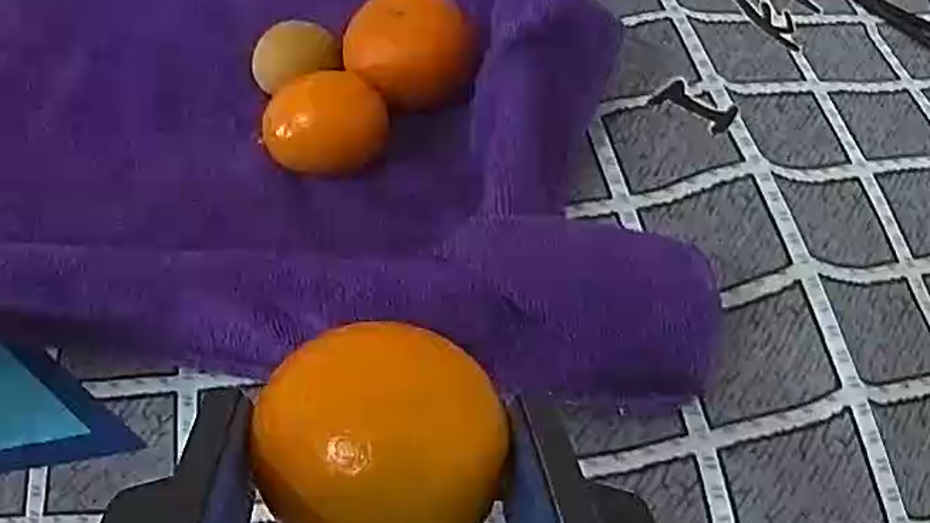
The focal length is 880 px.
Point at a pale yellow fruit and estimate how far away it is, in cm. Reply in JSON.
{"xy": [292, 54], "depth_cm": 27.4}
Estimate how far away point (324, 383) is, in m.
0.105
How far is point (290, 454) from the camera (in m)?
0.102
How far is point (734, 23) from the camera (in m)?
0.296
